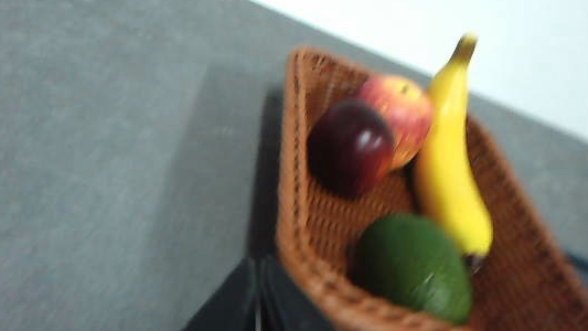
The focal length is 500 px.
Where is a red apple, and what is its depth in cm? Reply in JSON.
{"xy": [398, 108], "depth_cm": 38.5}
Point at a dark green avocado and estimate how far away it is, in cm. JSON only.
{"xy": [413, 265], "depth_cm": 25.9}
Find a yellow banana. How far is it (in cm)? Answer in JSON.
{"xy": [451, 163], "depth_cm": 38.5}
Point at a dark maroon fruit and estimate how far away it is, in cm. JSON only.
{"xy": [351, 147], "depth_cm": 34.3}
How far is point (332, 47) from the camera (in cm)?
68.4
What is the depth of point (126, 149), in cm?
33.4
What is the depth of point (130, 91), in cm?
39.6
